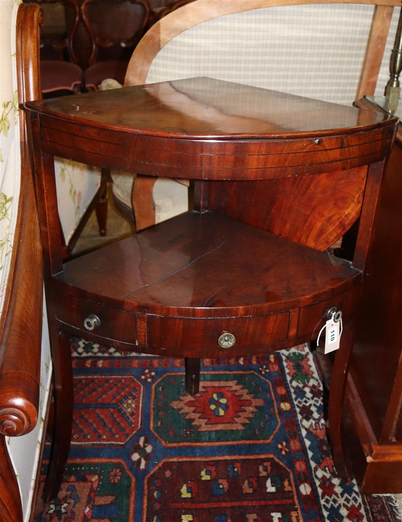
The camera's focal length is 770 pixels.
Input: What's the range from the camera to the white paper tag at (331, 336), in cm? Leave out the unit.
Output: 137.3
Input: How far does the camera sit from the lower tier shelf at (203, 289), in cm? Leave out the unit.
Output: 132.7
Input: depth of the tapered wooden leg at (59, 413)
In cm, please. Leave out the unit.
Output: 148.2
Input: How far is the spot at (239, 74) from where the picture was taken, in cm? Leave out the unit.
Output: 169.9
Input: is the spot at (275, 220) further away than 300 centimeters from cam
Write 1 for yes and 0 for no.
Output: 0
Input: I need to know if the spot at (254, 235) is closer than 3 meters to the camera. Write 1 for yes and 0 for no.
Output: 1
